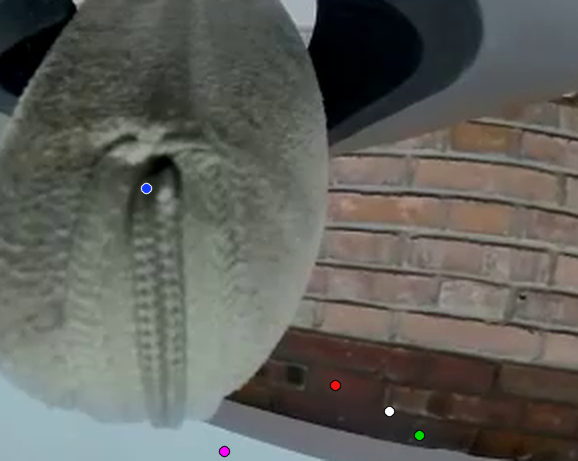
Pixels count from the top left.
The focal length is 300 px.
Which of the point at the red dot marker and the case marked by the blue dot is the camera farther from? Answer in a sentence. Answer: The point at the red dot marker is the farther one.
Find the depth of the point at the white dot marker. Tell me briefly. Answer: Depth: 17.9 inches.
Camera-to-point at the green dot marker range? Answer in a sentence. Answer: I'd say 17.1 inches.
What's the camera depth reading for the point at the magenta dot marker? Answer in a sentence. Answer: The depth is 14.5 inches.
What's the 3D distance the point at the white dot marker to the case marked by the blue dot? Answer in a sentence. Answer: It's about 21.4 inches.
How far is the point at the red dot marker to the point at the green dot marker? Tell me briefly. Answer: Just about 6.7 inches.
